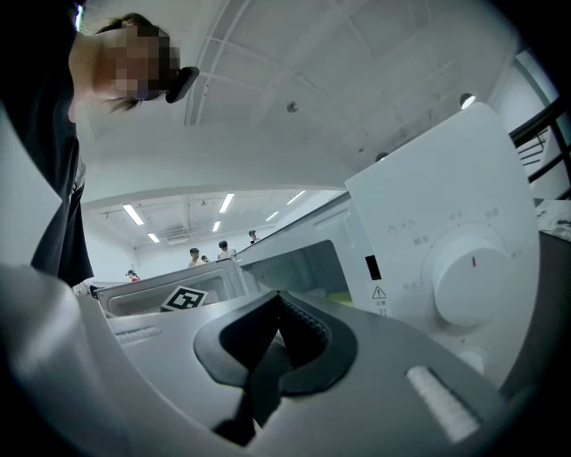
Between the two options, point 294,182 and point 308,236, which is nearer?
point 308,236

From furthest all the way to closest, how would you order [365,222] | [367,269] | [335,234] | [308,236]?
1. [308,236]
2. [335,234]
3. [367,269]
4. [365,222]

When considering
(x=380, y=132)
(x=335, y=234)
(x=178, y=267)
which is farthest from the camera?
(x=178, y=267)

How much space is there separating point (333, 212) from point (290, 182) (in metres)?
2.71

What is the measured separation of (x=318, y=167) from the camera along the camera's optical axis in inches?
128.80

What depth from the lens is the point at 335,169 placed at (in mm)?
3765

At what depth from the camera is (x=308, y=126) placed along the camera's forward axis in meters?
2.66

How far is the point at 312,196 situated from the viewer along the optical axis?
17.893 feet

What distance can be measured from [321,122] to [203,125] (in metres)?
2.51

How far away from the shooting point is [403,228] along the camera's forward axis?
5.8 centimetres

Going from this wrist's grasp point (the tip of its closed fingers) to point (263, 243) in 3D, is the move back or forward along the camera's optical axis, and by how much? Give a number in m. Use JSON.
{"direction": "forward", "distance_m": 0.118}

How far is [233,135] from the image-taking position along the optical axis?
215.0 centimetres

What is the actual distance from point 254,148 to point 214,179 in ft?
3.55

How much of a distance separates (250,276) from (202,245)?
6608mm

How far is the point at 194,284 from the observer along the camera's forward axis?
268 mm

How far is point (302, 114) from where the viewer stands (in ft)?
7.79

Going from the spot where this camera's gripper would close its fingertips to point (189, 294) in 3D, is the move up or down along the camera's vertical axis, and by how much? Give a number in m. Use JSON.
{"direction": "down", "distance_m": 0.102}

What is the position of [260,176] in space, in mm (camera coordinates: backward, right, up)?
(-2282, -385, 891)

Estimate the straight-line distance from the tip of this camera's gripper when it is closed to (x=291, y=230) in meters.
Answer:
0.08

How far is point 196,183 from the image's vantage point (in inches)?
64.55

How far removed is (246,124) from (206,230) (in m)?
5.10

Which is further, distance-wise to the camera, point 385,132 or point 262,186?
point 385,132

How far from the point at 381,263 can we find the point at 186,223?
6.14m

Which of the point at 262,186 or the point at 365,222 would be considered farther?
the point at 262,186

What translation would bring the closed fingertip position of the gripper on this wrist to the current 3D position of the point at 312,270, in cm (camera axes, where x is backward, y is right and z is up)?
(-37.5, 12.1, -11.0)

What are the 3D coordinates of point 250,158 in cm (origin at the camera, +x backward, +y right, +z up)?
(-224.3, -56.8, 122.8)

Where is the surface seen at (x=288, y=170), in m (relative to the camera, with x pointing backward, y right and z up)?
(-2.709, 0.139, 1.193)
